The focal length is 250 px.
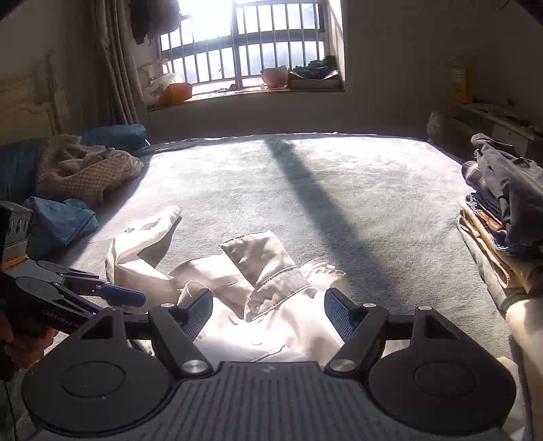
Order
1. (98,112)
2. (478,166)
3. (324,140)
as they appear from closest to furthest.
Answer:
(478,166), (324,140), (98,112)

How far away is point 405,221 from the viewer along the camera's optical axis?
0.383 metres

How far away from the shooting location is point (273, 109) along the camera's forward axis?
55.25 inches

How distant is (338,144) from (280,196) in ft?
1.204

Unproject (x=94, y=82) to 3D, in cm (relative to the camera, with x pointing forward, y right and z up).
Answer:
(112.8, -114.0, 97.7)

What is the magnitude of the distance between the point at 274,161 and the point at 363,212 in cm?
30.0

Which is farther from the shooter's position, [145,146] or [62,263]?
[145,146]

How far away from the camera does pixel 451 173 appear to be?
1.782 feet

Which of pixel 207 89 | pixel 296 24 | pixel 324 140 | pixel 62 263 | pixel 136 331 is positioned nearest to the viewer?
pixel 136 331

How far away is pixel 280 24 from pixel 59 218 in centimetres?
214.1

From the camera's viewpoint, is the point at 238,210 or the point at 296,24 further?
the point at 296,24

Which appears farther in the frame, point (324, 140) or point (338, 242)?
point (324, 140)

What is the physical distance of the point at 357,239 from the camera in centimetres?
35.6

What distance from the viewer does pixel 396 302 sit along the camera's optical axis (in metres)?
0.259

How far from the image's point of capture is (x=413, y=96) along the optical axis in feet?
3.867

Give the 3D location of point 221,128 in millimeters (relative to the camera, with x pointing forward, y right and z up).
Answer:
(1491, -310, 666)

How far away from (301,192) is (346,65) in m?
1.198

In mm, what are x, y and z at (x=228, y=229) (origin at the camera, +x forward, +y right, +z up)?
(402, -67, 7)

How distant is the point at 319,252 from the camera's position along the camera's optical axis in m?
0.341

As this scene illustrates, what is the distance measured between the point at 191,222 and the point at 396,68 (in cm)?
146.2

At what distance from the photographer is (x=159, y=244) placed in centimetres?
38.3

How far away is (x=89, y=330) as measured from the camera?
65 millimetres

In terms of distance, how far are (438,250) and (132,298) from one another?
41.2cm
